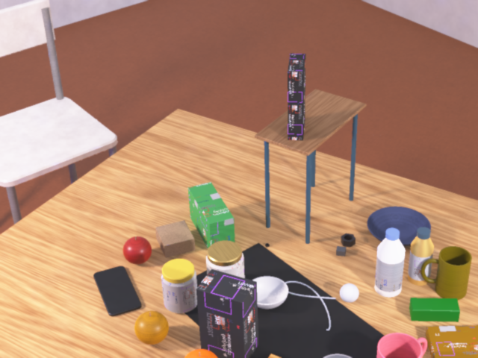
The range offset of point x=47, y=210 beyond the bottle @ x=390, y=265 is 0.4 m.
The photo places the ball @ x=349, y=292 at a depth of 1.9 m.
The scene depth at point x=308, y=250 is 2.1 m.
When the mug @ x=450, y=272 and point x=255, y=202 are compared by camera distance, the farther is point x=255, y=202.
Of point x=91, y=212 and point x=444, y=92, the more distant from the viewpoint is point x=444, y=92.
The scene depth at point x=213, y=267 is 1.9 m.
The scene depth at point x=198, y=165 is 2.4 m.
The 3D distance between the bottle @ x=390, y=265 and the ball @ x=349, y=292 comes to 0.1 m.
